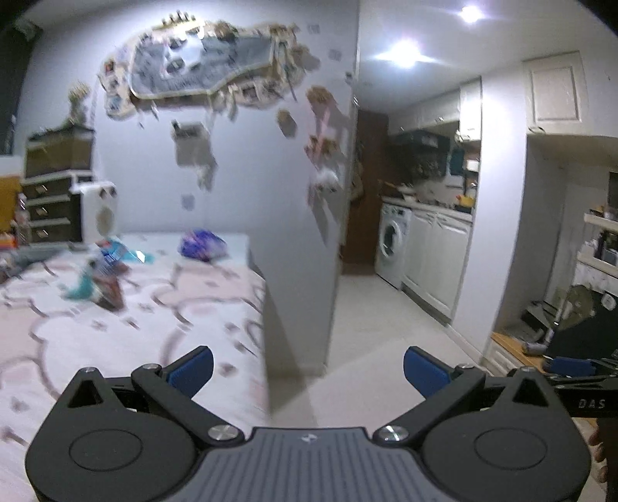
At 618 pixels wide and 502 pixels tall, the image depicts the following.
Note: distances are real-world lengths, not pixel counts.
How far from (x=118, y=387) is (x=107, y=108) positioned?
1.417 metres

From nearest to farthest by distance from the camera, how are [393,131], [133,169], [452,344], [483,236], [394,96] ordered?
[133,169] → [483,236] → [452,344] → [394,96] → [393,131]

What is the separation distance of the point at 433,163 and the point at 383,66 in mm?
1420

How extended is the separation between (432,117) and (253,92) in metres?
1.986

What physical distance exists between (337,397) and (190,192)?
1.180 meters

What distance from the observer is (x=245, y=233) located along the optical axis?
3.957 ft

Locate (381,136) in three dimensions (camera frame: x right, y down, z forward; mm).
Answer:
(903, -1790, 3149)

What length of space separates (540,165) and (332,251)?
1425 millimetres

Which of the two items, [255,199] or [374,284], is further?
[374,284]

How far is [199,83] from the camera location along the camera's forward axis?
92.7cm

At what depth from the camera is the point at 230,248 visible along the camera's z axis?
922mm

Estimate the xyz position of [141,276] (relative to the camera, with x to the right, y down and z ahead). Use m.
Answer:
(-0.394, -0.014, 0.603)

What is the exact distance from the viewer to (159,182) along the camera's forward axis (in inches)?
41.85

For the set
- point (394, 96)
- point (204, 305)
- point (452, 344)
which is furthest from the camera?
point (394, 96)

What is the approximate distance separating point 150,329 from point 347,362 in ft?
4.609

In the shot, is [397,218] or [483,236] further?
[397,218]

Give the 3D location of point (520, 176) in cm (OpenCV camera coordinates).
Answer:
(124.6, -62.5, 127.4)

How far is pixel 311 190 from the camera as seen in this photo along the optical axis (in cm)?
119.0

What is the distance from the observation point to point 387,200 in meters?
3.092

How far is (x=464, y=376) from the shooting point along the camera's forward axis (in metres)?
0.085

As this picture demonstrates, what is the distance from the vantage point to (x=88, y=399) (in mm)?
71

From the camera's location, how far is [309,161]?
114.6 centimetres

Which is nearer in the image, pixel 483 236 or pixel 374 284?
pixel 483 236
